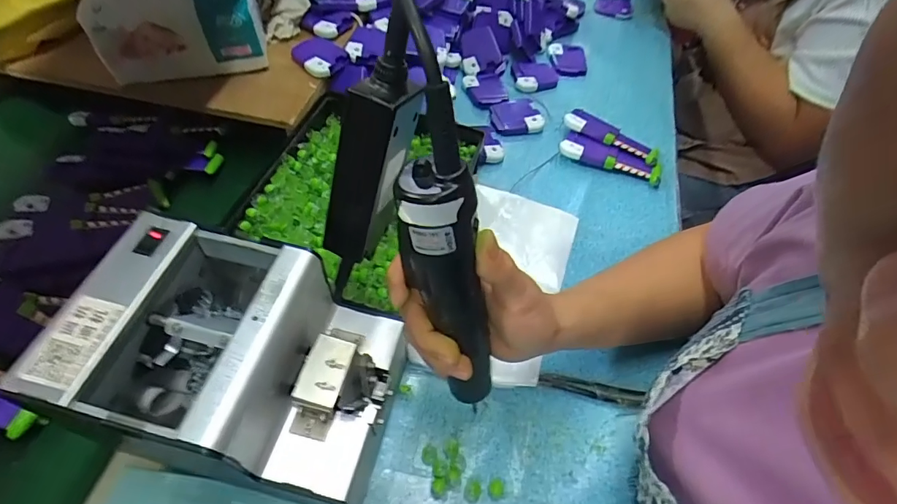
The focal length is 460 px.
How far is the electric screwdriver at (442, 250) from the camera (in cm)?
26.0
